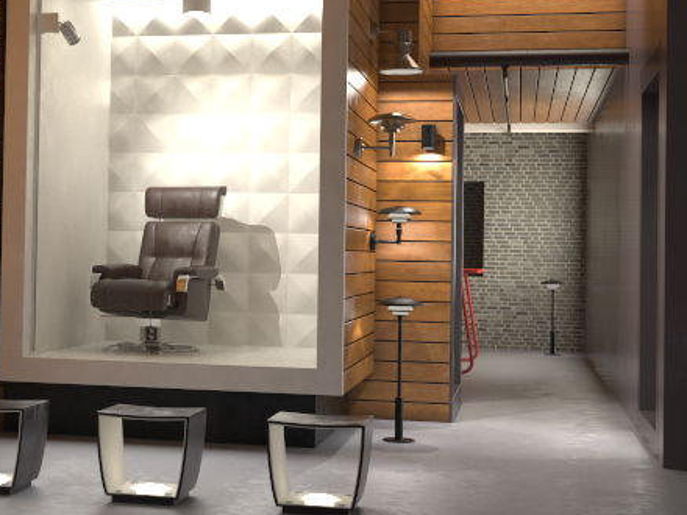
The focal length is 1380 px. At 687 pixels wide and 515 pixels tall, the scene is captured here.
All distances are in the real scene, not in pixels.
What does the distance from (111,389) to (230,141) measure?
2195mm

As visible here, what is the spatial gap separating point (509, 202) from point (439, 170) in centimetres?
784

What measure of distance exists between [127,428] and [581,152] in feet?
33.1

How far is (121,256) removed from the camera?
376 inches

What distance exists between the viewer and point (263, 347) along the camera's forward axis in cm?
932

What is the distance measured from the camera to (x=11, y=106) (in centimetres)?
792

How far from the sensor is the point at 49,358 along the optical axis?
7900 mm

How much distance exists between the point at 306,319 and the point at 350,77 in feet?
7.02

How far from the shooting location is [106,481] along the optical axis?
5994mm

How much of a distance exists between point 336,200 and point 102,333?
2.57 metres

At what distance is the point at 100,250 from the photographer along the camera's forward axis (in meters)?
9.42

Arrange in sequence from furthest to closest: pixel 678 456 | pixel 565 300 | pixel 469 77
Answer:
pixel 565 300, pixel 469 77, pixel 678 456

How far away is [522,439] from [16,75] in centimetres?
375

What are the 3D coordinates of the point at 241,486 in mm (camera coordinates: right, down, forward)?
(-483, 1077, 6539)

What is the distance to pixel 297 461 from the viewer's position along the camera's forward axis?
24.3ft

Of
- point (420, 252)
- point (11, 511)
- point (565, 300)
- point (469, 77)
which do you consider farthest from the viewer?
point (565, 300)

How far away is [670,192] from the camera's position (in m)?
7.62

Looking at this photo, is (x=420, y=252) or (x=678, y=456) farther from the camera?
(x=420, y=252)

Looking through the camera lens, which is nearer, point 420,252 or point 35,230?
point 35,230

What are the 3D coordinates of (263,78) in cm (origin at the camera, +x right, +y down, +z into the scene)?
(-55, -122, 944)

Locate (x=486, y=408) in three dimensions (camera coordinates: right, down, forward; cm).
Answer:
(102, 109, 1033)

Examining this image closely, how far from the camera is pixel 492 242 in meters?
17.1

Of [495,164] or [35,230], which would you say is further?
[495,164]
